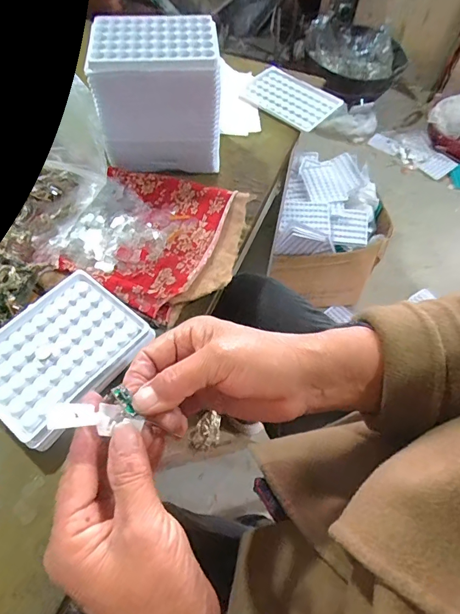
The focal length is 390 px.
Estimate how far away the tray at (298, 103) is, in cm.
56.3
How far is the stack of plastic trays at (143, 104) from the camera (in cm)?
44.1
